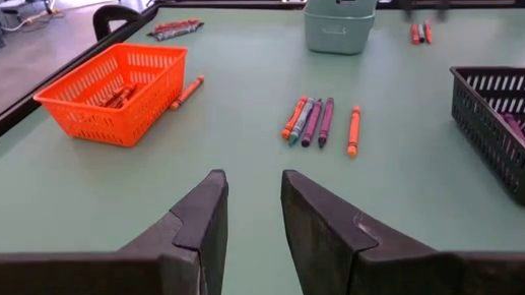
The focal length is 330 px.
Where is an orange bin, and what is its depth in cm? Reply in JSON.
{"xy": [146, 65], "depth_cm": 43.2}
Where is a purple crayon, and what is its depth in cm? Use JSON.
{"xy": [314, 117], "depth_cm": 35.9}
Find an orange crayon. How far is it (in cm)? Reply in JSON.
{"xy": [286, 131], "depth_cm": 33.8}
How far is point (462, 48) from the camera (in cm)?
48.5
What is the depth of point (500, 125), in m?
0.27
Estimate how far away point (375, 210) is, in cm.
25.4
